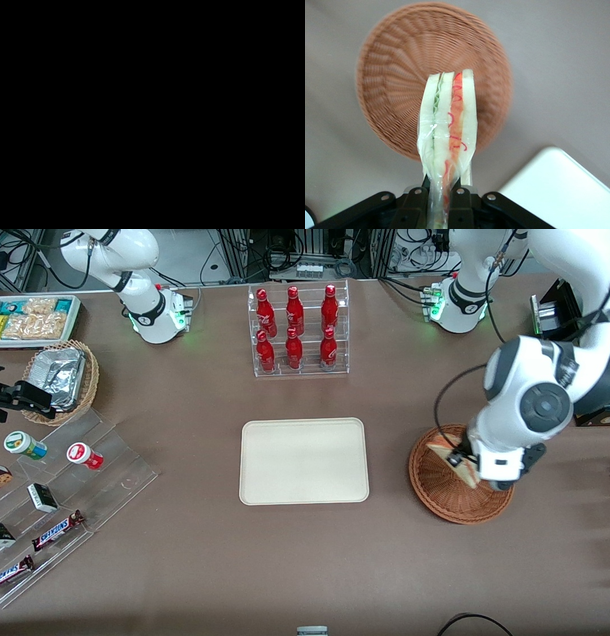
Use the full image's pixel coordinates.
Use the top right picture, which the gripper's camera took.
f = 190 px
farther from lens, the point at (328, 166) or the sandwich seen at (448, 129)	the point at (328, 166)
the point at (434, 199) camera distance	12.0 centimeters
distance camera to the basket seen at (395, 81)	38.9 centimeters
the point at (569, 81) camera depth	35.7 centimeters
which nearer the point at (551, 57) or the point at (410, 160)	the point at (551, 57)
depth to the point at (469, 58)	35.8 centimeters
